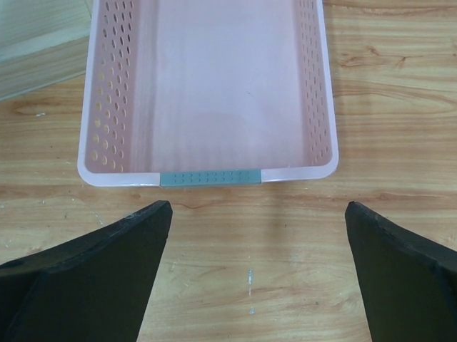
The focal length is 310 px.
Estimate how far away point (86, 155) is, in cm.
24.3
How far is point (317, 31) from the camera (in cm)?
28.8
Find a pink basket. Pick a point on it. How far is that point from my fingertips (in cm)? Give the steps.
Where the fingertips would meet: pixel (257, 209), depth ≈ 14.9 cm
Pink basket: pixel (208, 101), depth ≈ 34.6 cm
Ahead = object depth - fingertip depth = 34.6 - 14.9 = 19.7 cm
Right of the fingertips ≈ -6.3 cm
Down from the fingertips ≈ -9.6 cm
Distance = sqrt(ahead^2 + right^2 + down^2) = sqrt(19.7^2 + (-6.3)^2 + (-9.6)^2) = 22.8 cm
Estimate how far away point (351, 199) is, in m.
0.330
